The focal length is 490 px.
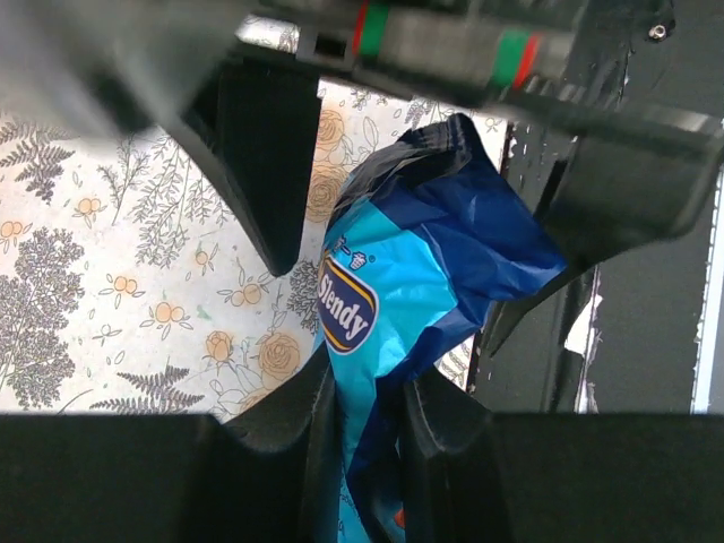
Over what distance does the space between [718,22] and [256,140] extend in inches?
11.57

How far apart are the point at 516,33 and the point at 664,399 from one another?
25.6 centimetres

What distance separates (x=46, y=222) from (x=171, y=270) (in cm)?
10.0

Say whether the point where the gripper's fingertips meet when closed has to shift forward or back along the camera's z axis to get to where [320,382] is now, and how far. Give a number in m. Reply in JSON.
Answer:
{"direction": "back", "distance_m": 0.048}

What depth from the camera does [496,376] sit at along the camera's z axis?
27.8 centimetres

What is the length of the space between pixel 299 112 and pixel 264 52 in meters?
0.037

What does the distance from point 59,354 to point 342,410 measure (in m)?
0.299

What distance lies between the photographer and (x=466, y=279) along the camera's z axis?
0.326 feet

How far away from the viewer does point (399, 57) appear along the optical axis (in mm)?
82

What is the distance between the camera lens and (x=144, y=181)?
33.1cm

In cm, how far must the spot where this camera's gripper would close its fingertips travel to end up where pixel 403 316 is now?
5.2

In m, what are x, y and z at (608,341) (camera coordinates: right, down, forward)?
(0.140, 0.040, 0.269)

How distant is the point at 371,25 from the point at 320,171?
232 millimetres

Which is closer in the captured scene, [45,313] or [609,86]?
[609,86]

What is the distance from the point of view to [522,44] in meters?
0.077

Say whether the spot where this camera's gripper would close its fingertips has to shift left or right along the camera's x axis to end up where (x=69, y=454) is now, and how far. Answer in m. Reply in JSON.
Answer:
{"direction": "left", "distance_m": 0.023}

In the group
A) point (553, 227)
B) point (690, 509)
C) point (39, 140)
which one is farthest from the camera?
point (39, 140)

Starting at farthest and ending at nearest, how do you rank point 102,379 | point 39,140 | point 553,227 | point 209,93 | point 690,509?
point 39,140
point 102,379
point 209,93
point 553,227
point 690,509

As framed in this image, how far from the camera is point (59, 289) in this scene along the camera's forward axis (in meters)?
0.332

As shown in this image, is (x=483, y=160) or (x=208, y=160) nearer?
(x=483, y=160)

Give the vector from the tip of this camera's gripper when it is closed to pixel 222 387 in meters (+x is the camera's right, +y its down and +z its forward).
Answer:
(-0.091, 0.052, 0.156)

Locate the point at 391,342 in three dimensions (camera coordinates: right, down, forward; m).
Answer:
(0.006, 0.014, 0.097)

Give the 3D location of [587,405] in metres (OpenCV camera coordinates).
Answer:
(0.127, 0.075, 0.266)

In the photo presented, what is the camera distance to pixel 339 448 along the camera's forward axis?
9.6 cm

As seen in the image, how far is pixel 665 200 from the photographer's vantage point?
0.246 ft

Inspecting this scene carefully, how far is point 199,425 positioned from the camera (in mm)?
34

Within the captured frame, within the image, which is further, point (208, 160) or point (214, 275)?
point (214, 275)
